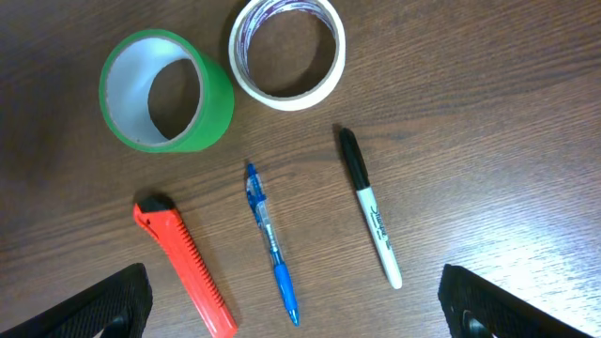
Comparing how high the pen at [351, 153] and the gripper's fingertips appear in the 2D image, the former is higher.
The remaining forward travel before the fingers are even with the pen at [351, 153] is 155 millimeters.
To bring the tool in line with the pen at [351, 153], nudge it right.
